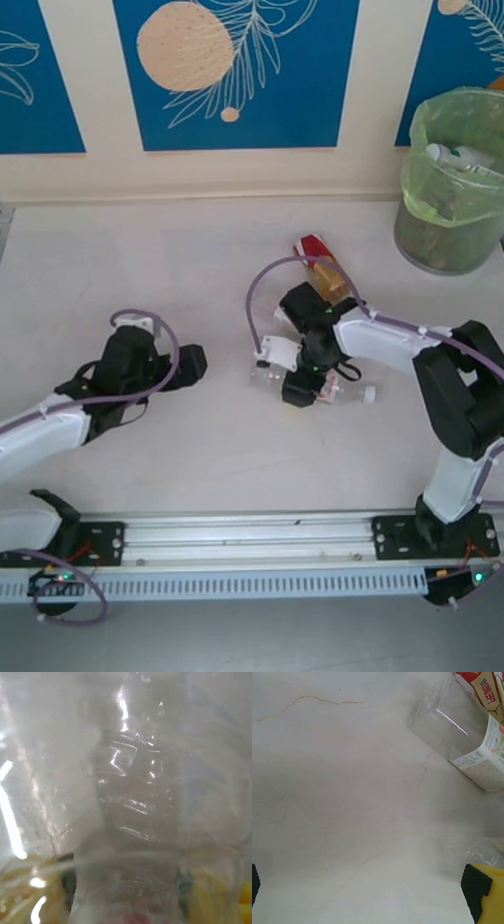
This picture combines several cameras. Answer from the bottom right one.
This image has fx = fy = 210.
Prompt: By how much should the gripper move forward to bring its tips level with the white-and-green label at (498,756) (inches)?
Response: 6.5 inches

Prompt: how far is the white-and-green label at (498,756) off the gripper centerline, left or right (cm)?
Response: 16.2 centimeters right

